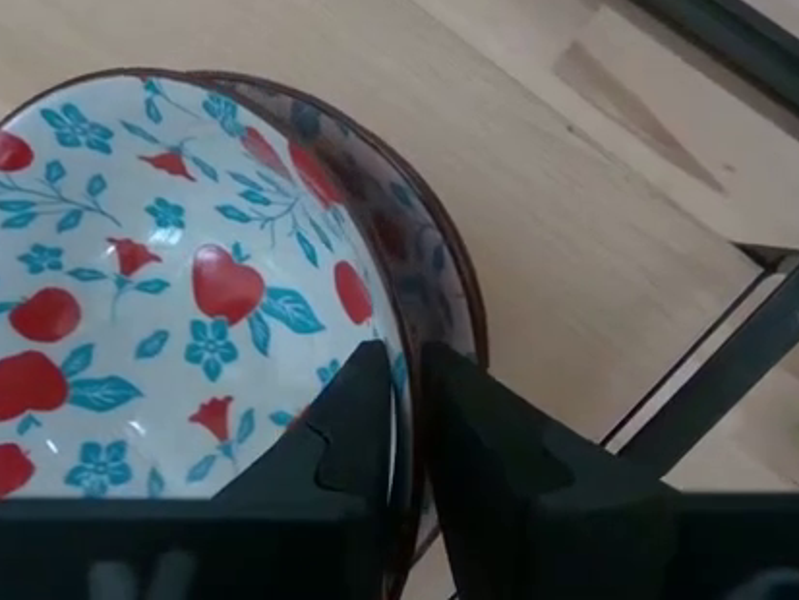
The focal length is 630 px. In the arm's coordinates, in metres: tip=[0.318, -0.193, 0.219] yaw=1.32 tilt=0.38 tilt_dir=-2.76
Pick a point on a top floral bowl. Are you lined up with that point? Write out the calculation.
Top floral bowl: at (345, 300)
Spot straight below the gripper: (442, 304)
Offset right in the image ≈ -0.017 m
Offset up in the image ≈ 0.007 m
Image right, in the arm's axes = (cos(yaw), sin(yaw)) = (cos(1.32), sin(1.32)) = (0.248, 0.969)
Image up, in the arm's axes = (-sin(yaw), cos(yaw)) = (-0.969, 0.248)
Move = offset right × image right + offset up × image up = -0.017 × (0.248, 0.969) + 0.007 × (-0.969, 0.248) = (-0.011, -0.015) m
New position = tip + move = (0.318, -0.193) + (-0.011, -0.015) = (0.307, -0.208) m
Length of the move = √((-0.011)² + (-0.015)²) = 0.019 m
Lined up (within 0.02 m)? 0.019 < 0.02, so yes
